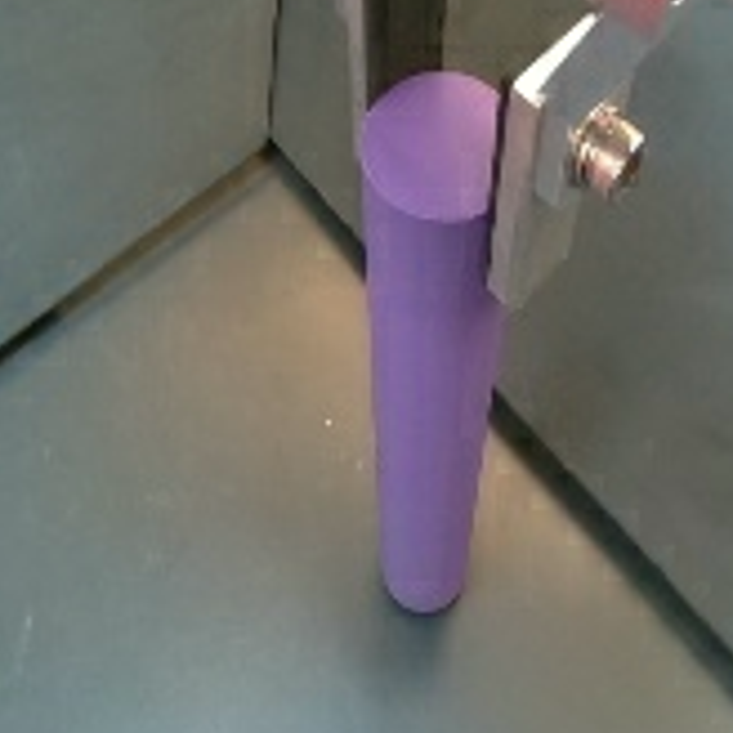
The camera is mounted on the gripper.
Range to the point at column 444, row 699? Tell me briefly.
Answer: It's about 24.4 centimeters away.
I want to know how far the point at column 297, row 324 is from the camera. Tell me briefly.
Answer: I'd estimate 31.6 centimeters.
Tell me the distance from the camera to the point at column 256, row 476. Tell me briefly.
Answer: I'd say 28.3 centimeters.
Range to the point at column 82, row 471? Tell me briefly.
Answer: Looks like 28.7 centimeters.
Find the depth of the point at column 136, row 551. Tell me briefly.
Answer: 27.1 centimeters, roughly.
